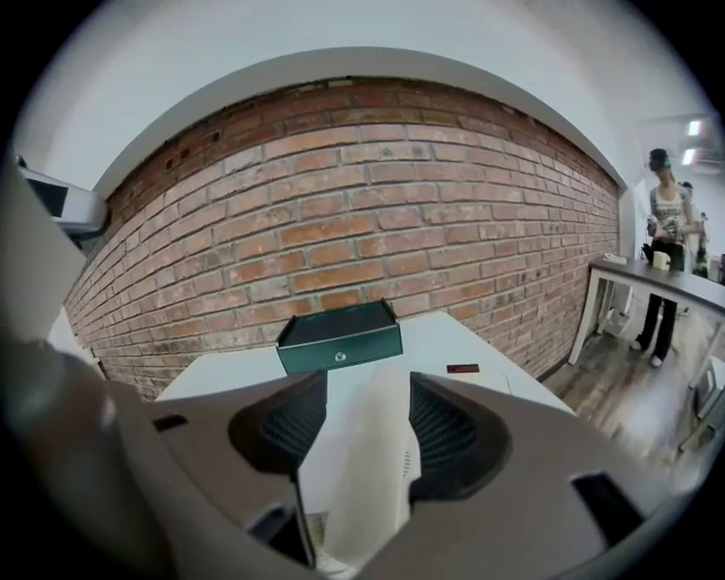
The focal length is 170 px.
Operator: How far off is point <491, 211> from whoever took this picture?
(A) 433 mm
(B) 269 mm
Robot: A
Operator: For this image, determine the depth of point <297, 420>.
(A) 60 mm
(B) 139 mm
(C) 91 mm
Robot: A
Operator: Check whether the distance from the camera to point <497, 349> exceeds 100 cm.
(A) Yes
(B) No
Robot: B
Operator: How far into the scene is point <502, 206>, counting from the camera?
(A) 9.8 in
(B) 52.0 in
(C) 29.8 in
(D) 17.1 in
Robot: D
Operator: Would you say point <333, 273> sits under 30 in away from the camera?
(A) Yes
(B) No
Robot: A
